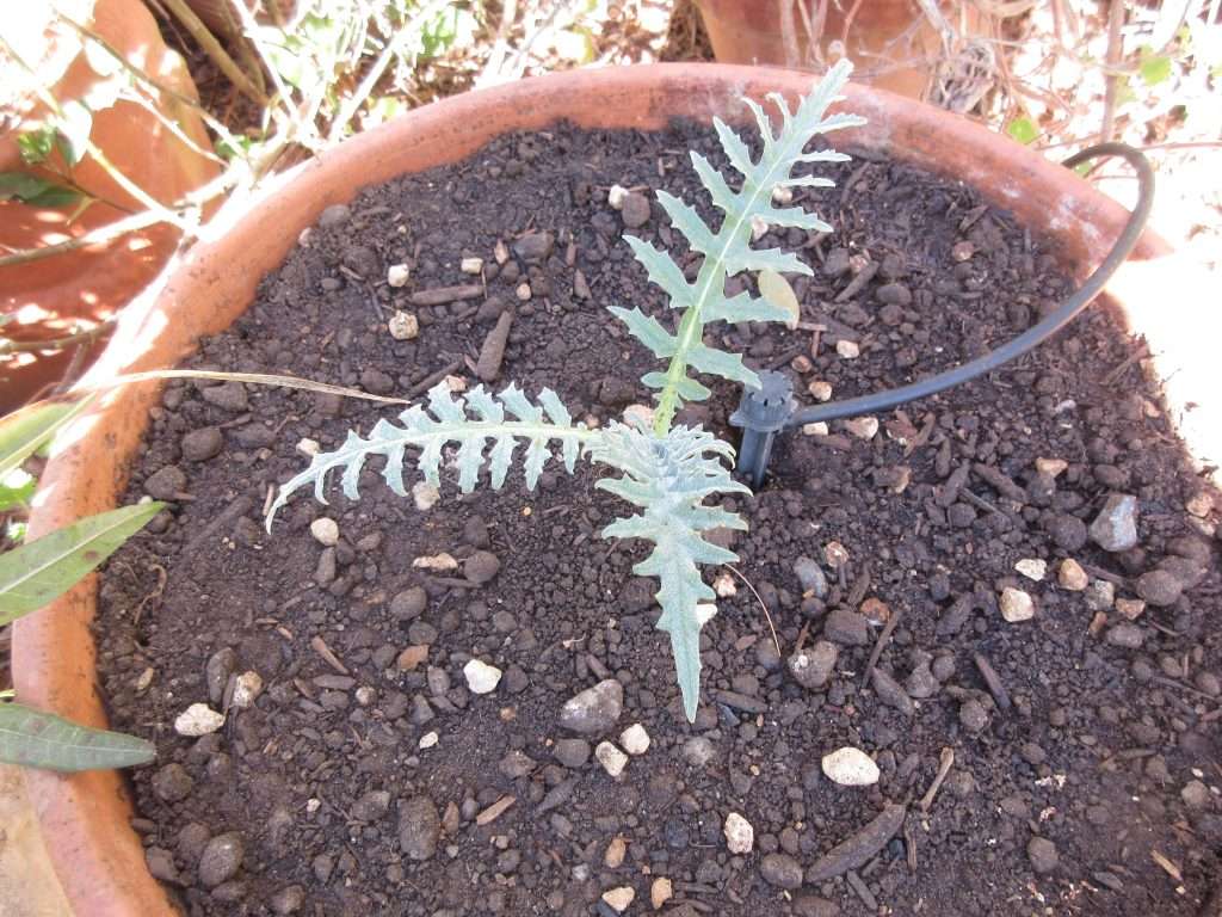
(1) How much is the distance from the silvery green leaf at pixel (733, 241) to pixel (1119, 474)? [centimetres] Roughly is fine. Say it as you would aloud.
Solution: Seventeen centimetres
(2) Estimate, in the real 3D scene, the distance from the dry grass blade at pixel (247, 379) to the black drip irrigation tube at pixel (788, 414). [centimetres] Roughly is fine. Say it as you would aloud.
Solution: Sixteen centimetres
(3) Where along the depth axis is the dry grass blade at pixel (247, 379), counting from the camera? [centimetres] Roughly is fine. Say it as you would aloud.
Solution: Thirty-seven centimetres
